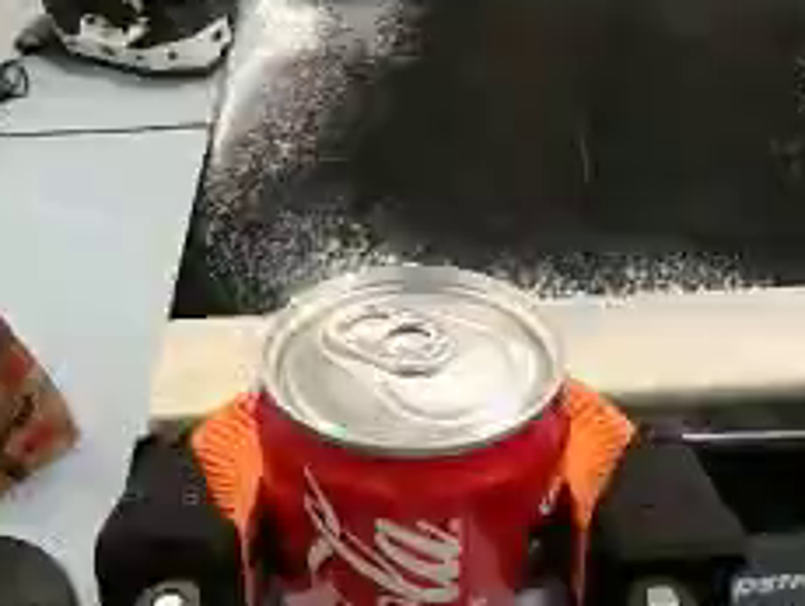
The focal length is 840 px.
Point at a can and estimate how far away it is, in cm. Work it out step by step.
Position in the image: (411, 380)
Edge pixels: (274, 542), (533, 542)
Size in pixels = 533 − 274 = 259 px
Real size ≈ 4.8 cm
Distance = focal length × real size / size in pixels = 840 × 4.8 / 259 = 15.6 cm
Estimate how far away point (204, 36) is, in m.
2.143
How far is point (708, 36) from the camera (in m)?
0.540
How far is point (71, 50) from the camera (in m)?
2.214
